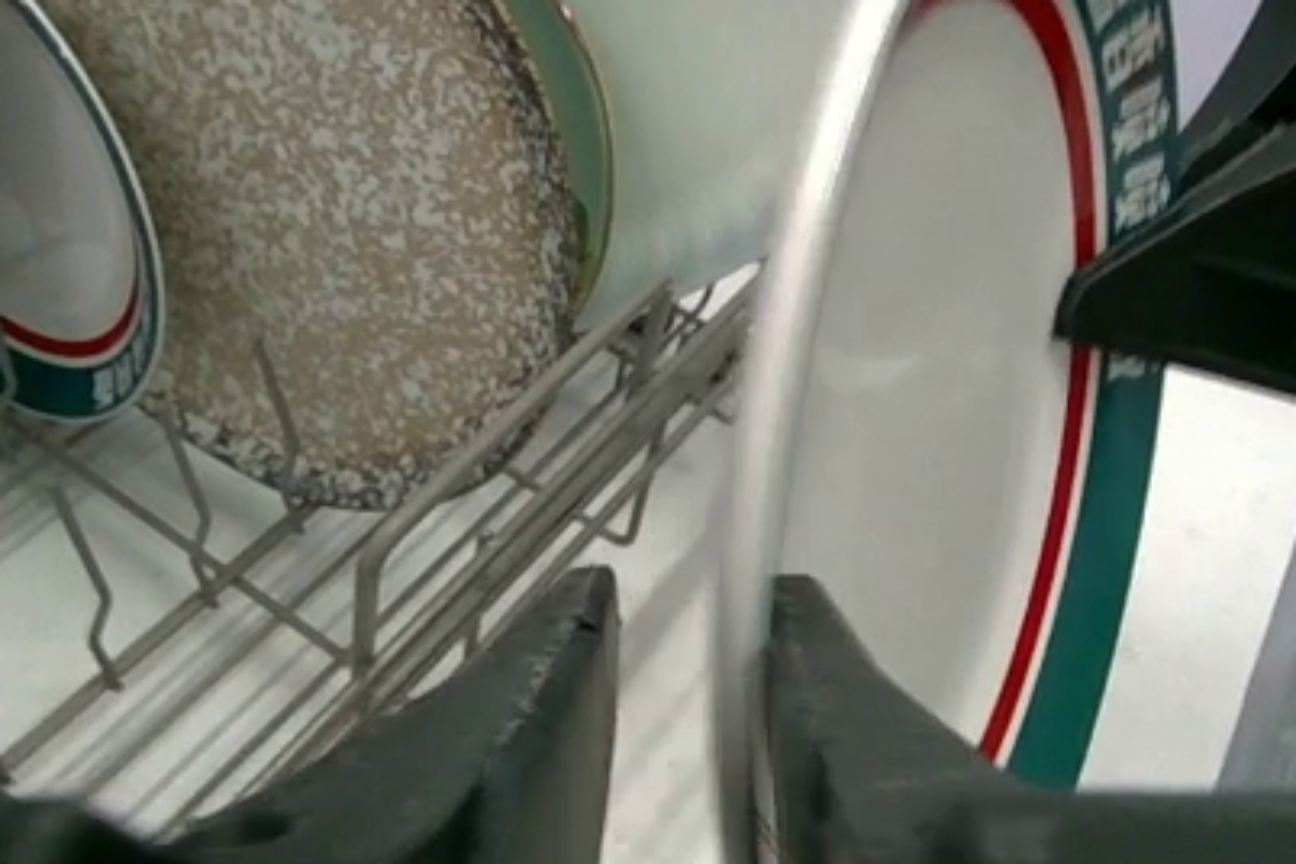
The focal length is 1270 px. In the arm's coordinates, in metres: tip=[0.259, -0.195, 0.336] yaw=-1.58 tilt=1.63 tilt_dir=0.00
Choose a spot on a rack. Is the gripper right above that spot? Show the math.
Rack: pixel (88, 614)
Where the gripper would land: (687, 599)
Gap right in the image ≈ -0.179 m
Gap up in the image ≈ 0.188 m
Image right, in the arm's axes = (cos(yaw), sin(yaw)) = (cos(-1.58), sin(-1.58)) = (-0.009, -1.000)
Image up, in the arm's axes = (-sin(yaw), cos(yaw)) = (1.000, -0.009)
Move = gap right × image right + gap up × image up = -0.179 × (-0.009, -1.000) + 0.188 × (1.000, -0.009) = (0.190, 0.177) m
Target = tip + move = (0.259, -0.195) + (0.190, 0.177) = (0.449, -0.018) m
Distance to move = √(0.190² + 0.177²) = 0.260 m
Lined up (within 0.02 m)? 0.260 ≥ 0.02, so no
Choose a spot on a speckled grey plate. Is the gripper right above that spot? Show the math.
Speckled grey plate: pixel (301, 56)
Where the gripper would land: (687, 599)
Gap right in the image ≈ -0.110 m
Gap up in the image ≈ 0.265 m
Image right, in the arm's axes = (cos(yaw), sin(yaw)) = (cos(-1.58), sin(-1.58)) = (-0.009, -1.000)
Image up, in the arm's axes = (-sin(yaw), cos(yaw)) = (1.000, -0.009)
Move = gap right × image right + gap up × image up = -0.110 × (-0.009, -1.000) + 0.265 × (1.000, -0.009) = (0.266, 0.108) m
Target = tip + move = (0.259, -0.195) + (0.266, 0.108) = (0.525, -0.087) m
Distance to move = √(0.266² + 0.108²) = 0.287 m
Lined up (within 0.02 m)? 0.287 ≥ 0.02, so no
